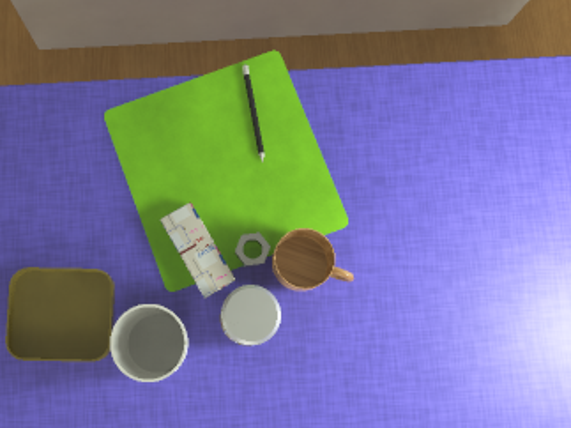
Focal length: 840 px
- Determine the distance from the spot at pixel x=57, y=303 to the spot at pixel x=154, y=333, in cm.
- around 12.7 cm
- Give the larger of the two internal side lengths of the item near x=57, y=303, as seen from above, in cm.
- around 12.3 cm
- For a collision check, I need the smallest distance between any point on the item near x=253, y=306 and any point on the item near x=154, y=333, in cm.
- around 4.1 cm
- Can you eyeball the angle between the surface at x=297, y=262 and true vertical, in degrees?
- around 90 degrees
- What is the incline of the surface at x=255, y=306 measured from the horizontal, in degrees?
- around 0 degrees
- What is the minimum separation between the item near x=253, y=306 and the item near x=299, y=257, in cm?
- around 2.7 cm
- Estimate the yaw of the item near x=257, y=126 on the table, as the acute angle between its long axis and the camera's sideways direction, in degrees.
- around 79 degrees
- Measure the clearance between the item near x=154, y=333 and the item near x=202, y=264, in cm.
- around 4.2 cm
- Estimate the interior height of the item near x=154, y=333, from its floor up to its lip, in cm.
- around 13.0 cm
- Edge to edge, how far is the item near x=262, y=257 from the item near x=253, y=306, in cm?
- around 3.1 cm
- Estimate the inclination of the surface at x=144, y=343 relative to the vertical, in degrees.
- around 90 degrees
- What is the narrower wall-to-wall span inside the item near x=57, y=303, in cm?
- around 10.7 cm
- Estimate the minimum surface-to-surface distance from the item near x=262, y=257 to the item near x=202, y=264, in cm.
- around 1.7 cm
